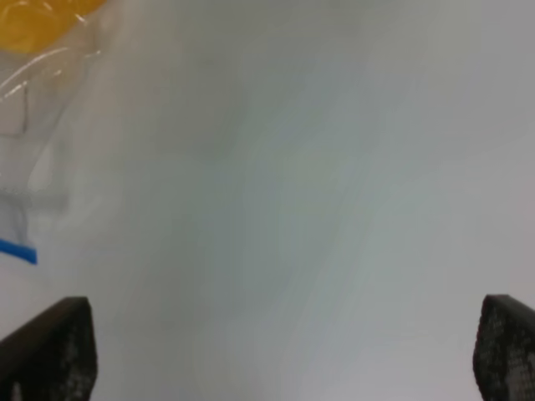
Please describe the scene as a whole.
The image shows a mostly empty, pale grey surface, slightly blurred. At the left edge there is clear plastic with a blue strip, and something orange-yellow is partly visible in the upper left corner. Dark gripper tips appear in the two lower corners.
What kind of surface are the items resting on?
The items are resting on a plain, smooth, pale grey surface.
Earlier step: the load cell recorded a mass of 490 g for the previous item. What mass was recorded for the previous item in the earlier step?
490 g
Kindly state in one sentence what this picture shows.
The picture shows a largely bare pale surface with clear plastic and an orange-yellow item at the upper left, viewed between two dark gripper tips.
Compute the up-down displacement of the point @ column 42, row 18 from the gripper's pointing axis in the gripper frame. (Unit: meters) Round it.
up: 0.06
